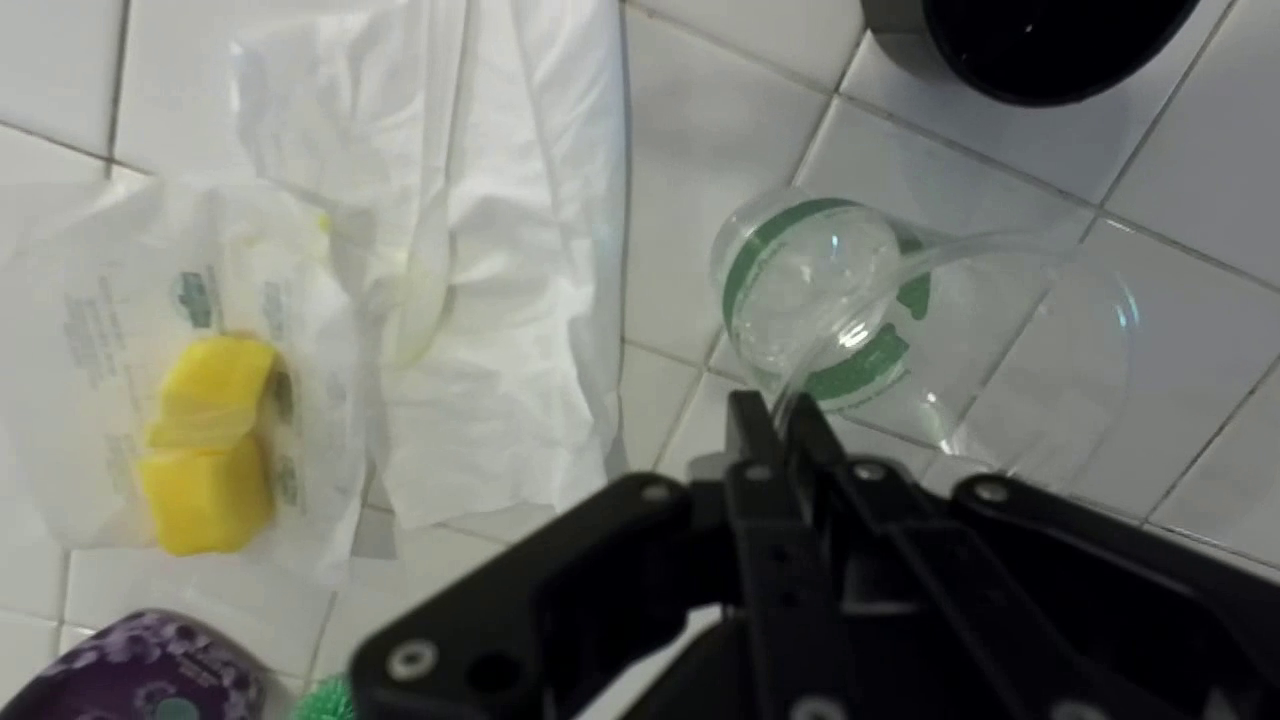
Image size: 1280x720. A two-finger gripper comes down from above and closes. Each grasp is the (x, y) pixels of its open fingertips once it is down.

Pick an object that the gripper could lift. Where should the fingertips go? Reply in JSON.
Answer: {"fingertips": [[194, 104], [314, 127]]}

